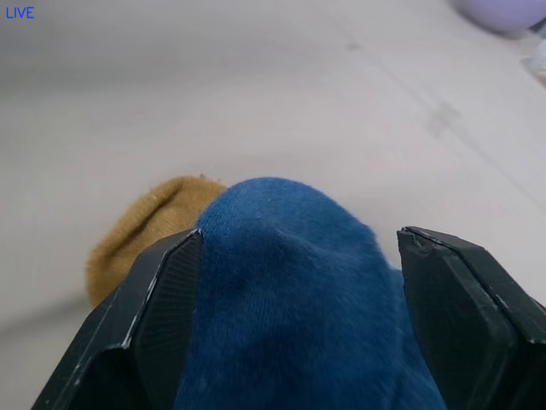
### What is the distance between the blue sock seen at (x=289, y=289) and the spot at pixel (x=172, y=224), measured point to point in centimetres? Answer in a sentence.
The blue sock seen at (x=289, y=289) and the spot at pixel (x=172, y=224) sit about 4.6 cm from each other.

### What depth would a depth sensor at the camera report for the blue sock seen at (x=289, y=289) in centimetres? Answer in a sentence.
From the viewpoint of this photo, the blue sock seen at (x=289, y=289) is 10.2 cm away.

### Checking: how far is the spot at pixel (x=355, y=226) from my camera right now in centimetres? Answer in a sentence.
Seen from the camera, the spot at pixel (x=355, y=226) lies at a depth of 13.2 cm.

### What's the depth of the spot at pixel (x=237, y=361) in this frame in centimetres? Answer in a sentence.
The spot at pixel (x=237, y=361) is at a depth of 9.5 cm.

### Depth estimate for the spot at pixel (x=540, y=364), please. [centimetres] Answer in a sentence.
The spot at pixel (x=540, y=364) lies at roughly 5.6 cm from the camera.

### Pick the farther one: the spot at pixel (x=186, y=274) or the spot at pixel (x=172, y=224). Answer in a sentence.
Ranking the spot at pixel (x=186, y=274) and the spot at pixel (x=172, y=224) by depth, the farther comes out as the spot at pixel (x=172, y=224).

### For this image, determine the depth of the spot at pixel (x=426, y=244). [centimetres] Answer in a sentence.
From where the picture was taken, the spot at pixel (x=426, y=244) is about 8.6 cm away.

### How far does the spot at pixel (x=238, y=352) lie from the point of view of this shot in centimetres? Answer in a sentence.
The spot at pixel (x=238, y=352) lies at roughly 9.6 cm from the camera.

